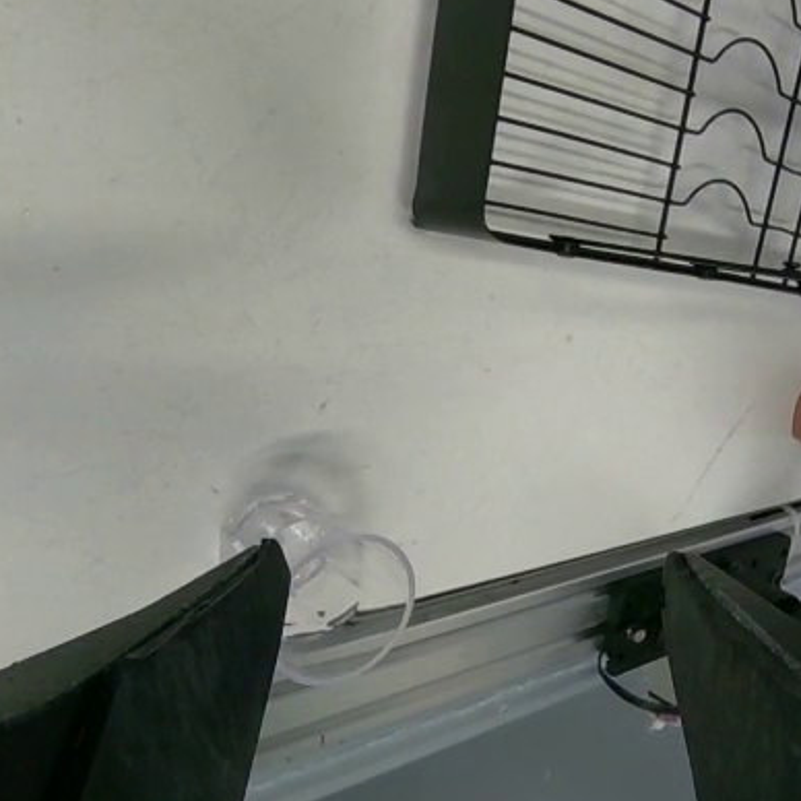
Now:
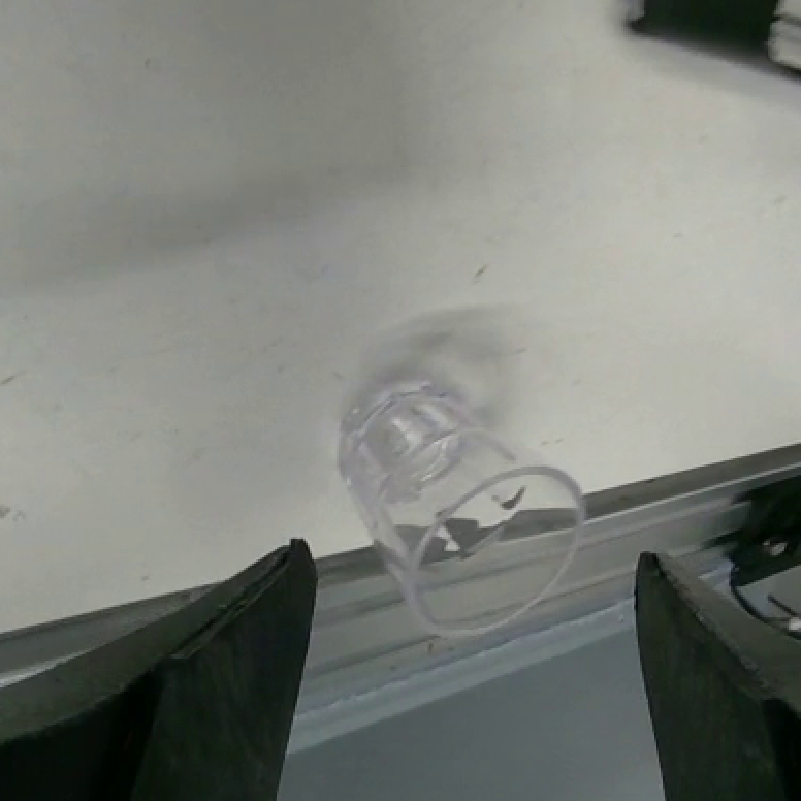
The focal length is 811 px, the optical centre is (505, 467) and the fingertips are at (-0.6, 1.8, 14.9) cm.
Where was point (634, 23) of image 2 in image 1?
[413, 221]
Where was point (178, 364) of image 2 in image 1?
[82, 483]
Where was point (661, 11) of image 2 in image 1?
[426, 212]
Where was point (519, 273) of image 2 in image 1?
[356, 404]
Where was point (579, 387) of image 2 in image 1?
[424, 495]
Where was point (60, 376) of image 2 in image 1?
out of view
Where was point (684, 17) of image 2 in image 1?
[445, 214]
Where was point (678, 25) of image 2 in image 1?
[443, 220]
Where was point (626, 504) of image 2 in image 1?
[490, 598]
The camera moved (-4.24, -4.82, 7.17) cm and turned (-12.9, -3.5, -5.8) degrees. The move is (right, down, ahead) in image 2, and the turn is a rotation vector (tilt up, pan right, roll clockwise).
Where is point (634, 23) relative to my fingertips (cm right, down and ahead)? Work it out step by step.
Match in image 1: (413, 221)
Lens distortion: small
Without the rotation = (413, 221) rotated by (12.9, 3.5, 5.8) degrees = (494, -2)
Parallax in x = 494 - 634 = -140 px
Pixels from centre = 494 - 505 = -11 px
Depth = (focal length * move right - pixels from centre * move ahead) / parallax = (811 * (-4.24) - (-11) * 7.17) / (-140) = (-3438.64 - (-78.87)) / (-140) = -3359.77 / (-140) = 24.0 cm
Right of the camera ~ 3.9 cm
Down from the camera ~ -13.3 cm
Offset = (right, down, depth) - fingertips = (3.9, -13.3, 24.0) - (-0.6, 1.8, 14.9) = (4.5, -15.1, 9.1) cm
Between the fingers? no
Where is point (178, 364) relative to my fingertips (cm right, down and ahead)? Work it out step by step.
Match in image 1: (82, 483)
Lens distortion: small
Without the rotation = (82, 483) rotated by (12.9, 3.5, 5.8) degrees = (143, 260)
Parallax in y = 260 - 364 = -104 px
Pixels from centre = 260 - 467 = -207 px
Depth = (focal length * move down - pixels from centre * move ahead) / parallax = (811 * (-4.82) - (-207) * 7.17) / (-104) = (-3909.02 - (-1484.19)) / (-104) = -2424.83 / (-104) = 23.3 cm
Right of the camera = (x - centre x) * depth / focal length = (178 - 505) * 23.3 / 811 = -9.4 cm
Down from the camera = (y - centre y) * depth / focal length = (364 - 467) * 23.3 / 811 = -3.0 cm
Offset = (right, down, depth) - fingertips = (-9.4, -3.0, 23.3) - (-0.6, 1.8, 14.9) = (-8.8, -4.8, 8.4) cm
Between the fingers? no
